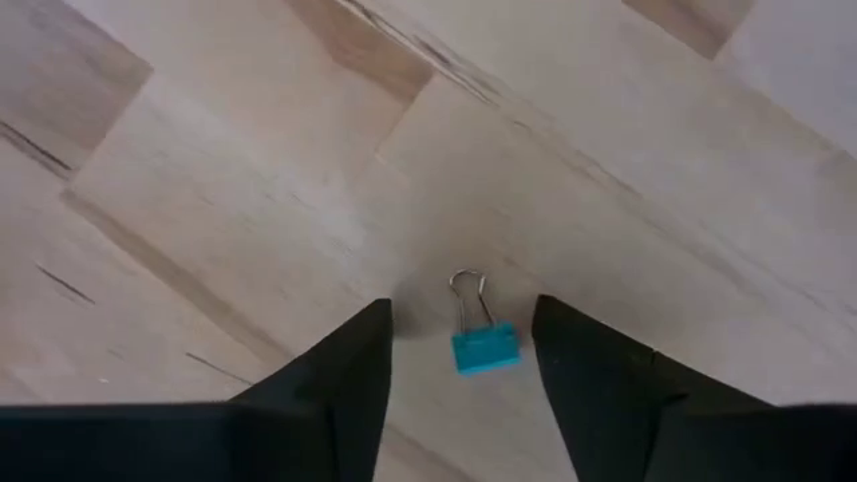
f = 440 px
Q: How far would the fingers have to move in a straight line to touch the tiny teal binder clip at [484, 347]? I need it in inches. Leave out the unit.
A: 0.3
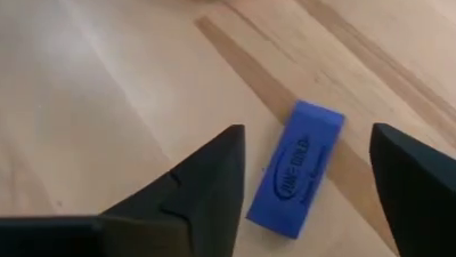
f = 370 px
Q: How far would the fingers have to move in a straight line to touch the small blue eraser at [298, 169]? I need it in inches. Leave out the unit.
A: 1.3
